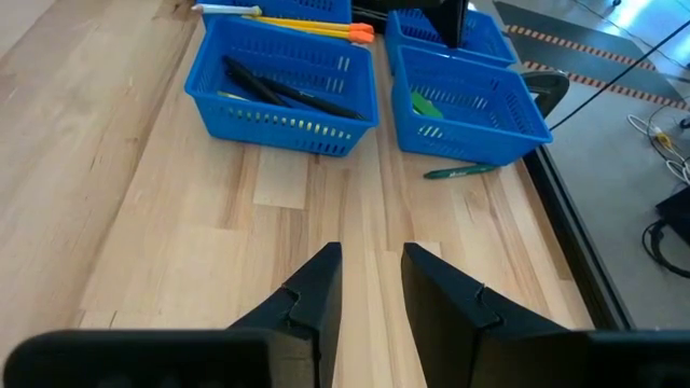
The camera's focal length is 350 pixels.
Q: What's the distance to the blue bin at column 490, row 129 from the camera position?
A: Approx. 12.7 inches
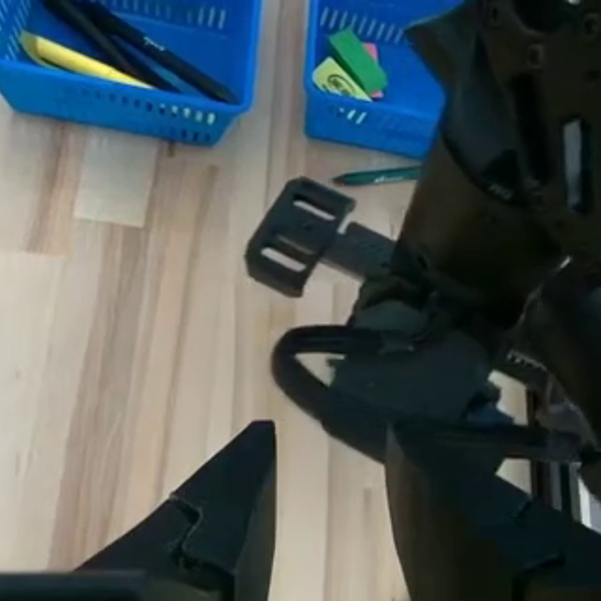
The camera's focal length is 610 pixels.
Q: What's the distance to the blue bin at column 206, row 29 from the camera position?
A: Approx. 16.1 inches
